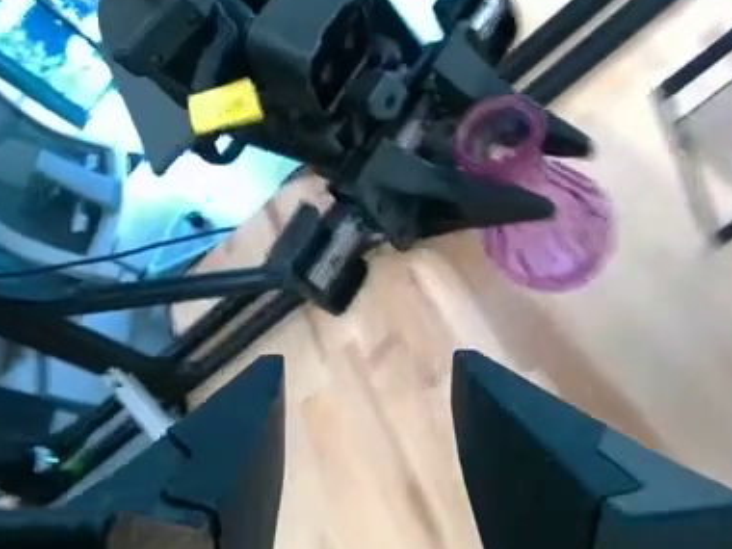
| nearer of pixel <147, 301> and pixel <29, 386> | pixel <147, 301> |
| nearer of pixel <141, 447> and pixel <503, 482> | pixel <503, 482> |
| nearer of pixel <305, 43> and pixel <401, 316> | pixel <305, 43> |
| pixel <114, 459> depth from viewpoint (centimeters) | 77.8 |
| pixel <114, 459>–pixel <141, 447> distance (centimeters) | 5.2 |
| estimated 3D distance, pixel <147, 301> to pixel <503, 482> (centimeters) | 58.6 |
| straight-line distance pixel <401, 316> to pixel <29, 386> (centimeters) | 225.5 |
